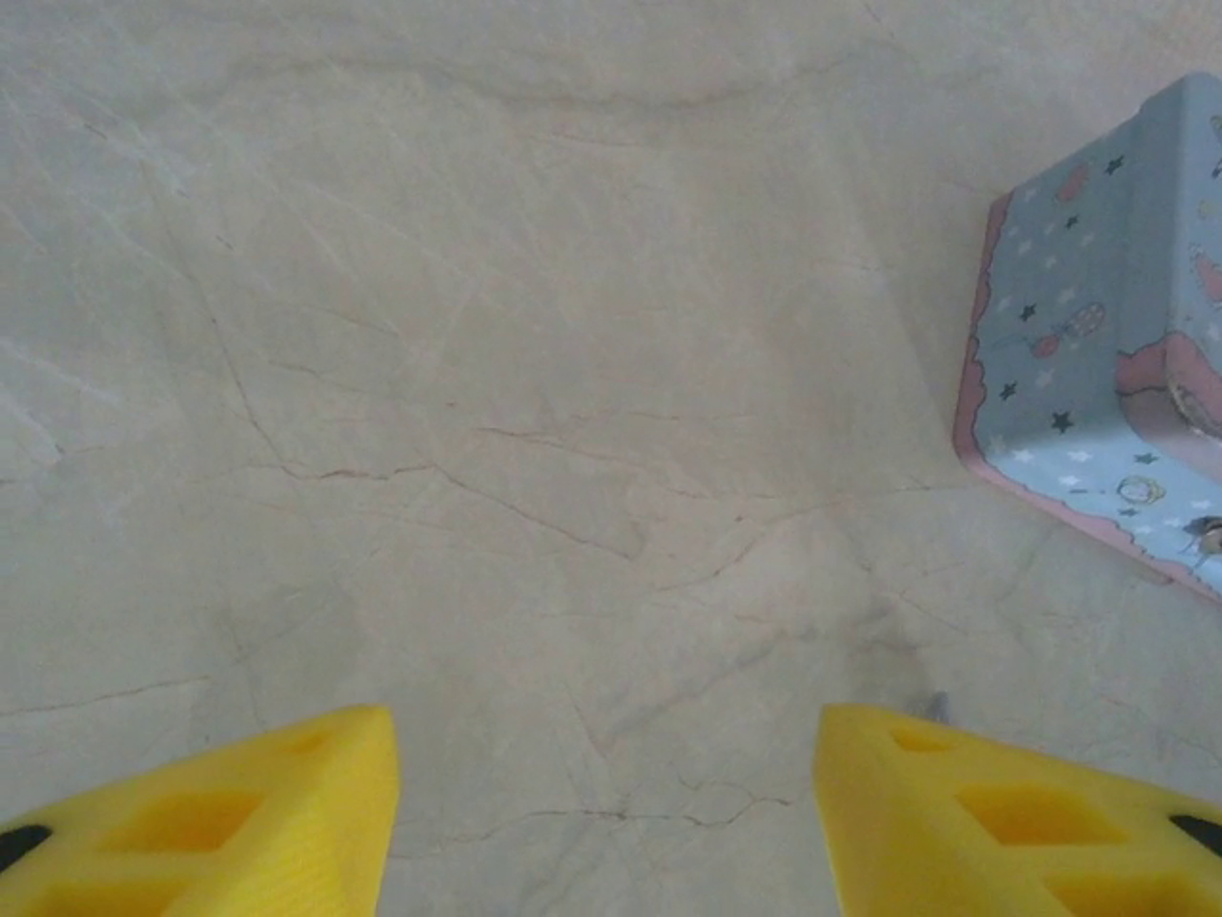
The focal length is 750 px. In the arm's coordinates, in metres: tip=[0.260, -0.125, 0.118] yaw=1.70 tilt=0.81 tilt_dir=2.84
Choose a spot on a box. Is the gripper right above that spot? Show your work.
Box: at (1106, 402)
Where the gripper would land: (437, 707)
Error right in the image ≈ 0.174 m
Error up in the image ≈ 0.081 m
Image right, in the arm's axes = (cos(yaw), sin(yaw)) = (cos(1.70), sin(1.70)) = (-0.129, 0.992)
Image up, in the arm's axes = (-sin(yaw), cos(yaw)) = (-0.992, -0.129)
Move = error right × image right + error up × image up = 0.174 × (-0.129, 0.992) + 0.081 × (-0.992, -0.129) = (-0.103, 0.162) m
Target = tip + move = (0.260, -0.125) + (-0.103, 0.162) = (0.157, 0.037) m
Length of the move = √((-0.103)² + 0.162²) = 0.192 m
Lined up (within 0.02 m)? 0.192 ≥ 0.02, so no
